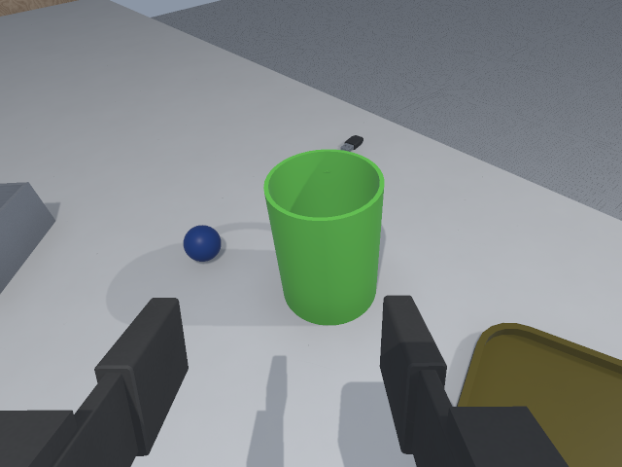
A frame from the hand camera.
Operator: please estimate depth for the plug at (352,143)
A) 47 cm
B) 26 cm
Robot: A
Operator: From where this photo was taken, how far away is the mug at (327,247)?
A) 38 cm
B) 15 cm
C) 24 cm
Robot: C
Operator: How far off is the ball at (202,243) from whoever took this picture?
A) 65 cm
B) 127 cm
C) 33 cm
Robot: C
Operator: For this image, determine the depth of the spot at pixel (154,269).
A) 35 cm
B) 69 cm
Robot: A
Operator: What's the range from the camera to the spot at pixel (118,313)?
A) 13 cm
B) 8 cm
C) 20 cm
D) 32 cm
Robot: D
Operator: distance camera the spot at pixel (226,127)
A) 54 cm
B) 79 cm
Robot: A
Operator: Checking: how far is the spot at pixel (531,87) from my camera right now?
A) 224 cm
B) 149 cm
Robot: A
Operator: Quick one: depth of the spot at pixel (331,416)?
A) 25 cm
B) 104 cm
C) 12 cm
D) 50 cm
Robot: A
